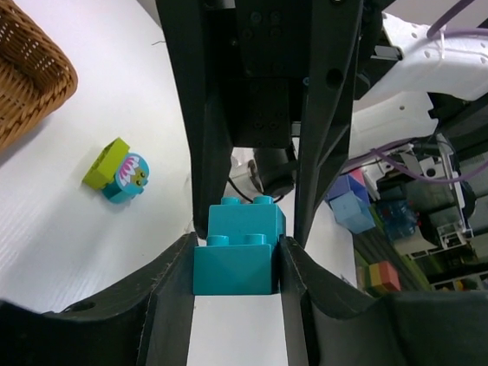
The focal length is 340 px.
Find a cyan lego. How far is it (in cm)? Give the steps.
Pixel: (227, 270)
Edges: (233, 245), (233, 294)
Span in the image = 294 - 245 = 49 px
Physical span ~ 1.9 cm
Depth = focal length * physical span / span in the image = 340 * 1.9 / 49 = 13.2 cm
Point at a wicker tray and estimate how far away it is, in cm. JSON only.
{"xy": [25, 78], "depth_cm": 37.1}
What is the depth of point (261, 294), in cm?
12.8
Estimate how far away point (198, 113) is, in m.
0.169
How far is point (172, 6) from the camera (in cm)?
15.5
